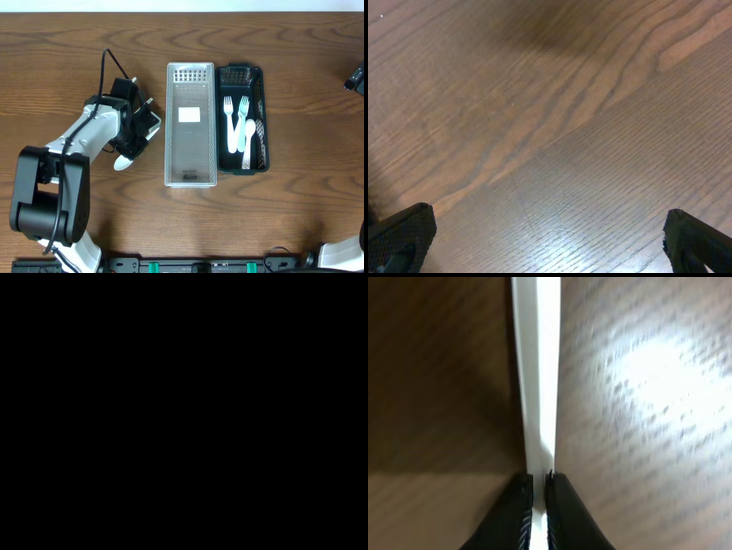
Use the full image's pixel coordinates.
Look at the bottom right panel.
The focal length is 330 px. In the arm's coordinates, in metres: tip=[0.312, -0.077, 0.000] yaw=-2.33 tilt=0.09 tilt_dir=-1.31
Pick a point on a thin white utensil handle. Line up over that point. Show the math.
Thin white utensil handle: pixel (535, 321)
Spot straight below the gripper: (531, 470)
Offset right in the image ≈ 0.001 m
Offset up in the image ≈ 0.047 m
Image right, in the arm's axes = (cos(yaw), sin(yaw)) = (cos(-2.33), sin(-2.33)) = (-0.688, -0.725)
Image up, in the arm's axes = (-sin(yaw), cos(yaw)) = (0.725, -0.688)
Move = offset right × image right + offset up × image up = 0.001 × (-0.688, -0.725) + 0.047 × (0.725, -0.688) = (0.033, -0.033) m
New position = tip + move = (0.312, -0.077) + (0.033, -0.033) = (0.345, -0.110) m
Length of the move = √(0.033² + (-0.033)²) = 0.047 m
Lined up before the move (within 0.02 m)? 0.047 ≥ 0.02, so no
